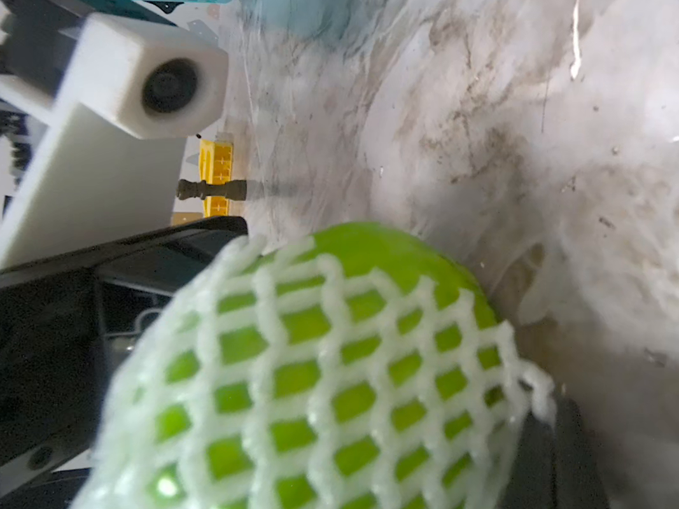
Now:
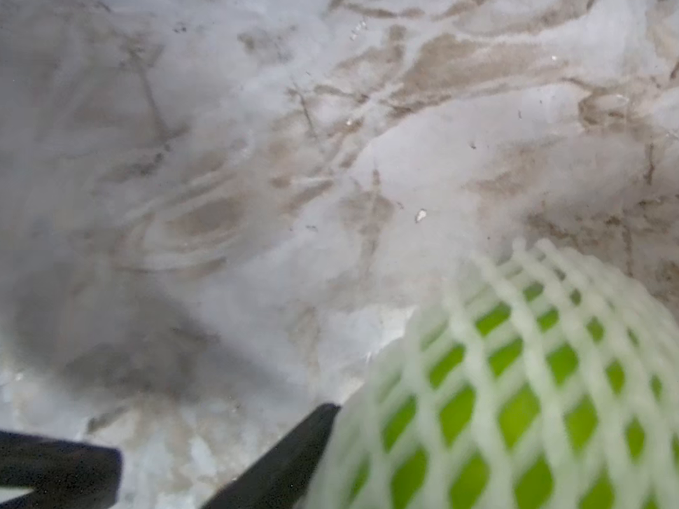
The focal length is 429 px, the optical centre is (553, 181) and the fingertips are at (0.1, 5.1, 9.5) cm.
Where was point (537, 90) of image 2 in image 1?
[411, 43]
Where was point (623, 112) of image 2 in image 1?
[449, 21]
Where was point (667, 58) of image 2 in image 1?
out of view
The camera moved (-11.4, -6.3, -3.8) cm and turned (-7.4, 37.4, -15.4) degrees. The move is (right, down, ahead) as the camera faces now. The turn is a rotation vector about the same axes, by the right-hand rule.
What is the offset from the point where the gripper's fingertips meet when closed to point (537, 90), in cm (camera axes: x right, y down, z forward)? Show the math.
In image 1: (411, 43)
Lens distortion: small
Without the rotation = (411, 43) rotated by (7.4, -37.4, 15.4) degrees = (-2, -252)
Shift in x = -2 - 537 = -539 px
Pixels from centre = -2 - 553 = -555 px
Depth = (focal length * move right - pixels from centre * move ahead) / shift = (429 * (-11.4) - (-555) * (-3.8)) / (-539) = (-4890.6 - 2109) / (-539) = -6999.6 / (-539) = 13.0 cm
Right of the camera: about -0.5 cm
Down from the camera: about -2.6 cm
Offset = (right, down, depth) - fingertips = (-0.5, -2.6, 13.0) - (0.1, 5.1, 9.5) = (-0.6, -7.7, 3.5) cm
Between the fingers? no
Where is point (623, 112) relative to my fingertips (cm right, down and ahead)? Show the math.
In image 1: (449, 21)
Lens distortion: small
Without the rotation = (449, 21) rotated by (7.4, -37.4, 15.4) degrees = (101, -237)
Shift in x = 101 - 623 = -522 px
Pixels from centre = 101 - 553 = -452 px
Depth = (focal length * move right - pixels from centre * move ahead) / shift = (429 * (-11.4) - (-452) * (-3.8)) / (-522) = (-4890.6 - 1717.6) / (-522) = -6608.2 / (-522) = 12.7 cm
Right of the camera = (x - centre x) * depth / focal length = (623 - 553) * 12.7 / 429 = 2.1 cm
Down from the camera = (y - centre y) * depth / focal length = (112 - 181) * 12.7 / 429 = -2.0 cm
Offset = (right, down, depth) - fingertips = (2.1, -2.0, 12.7) - (0.1, 5.1, 9.5) = (2.0, -7.1, 3.2) cm
Between the fingers? no
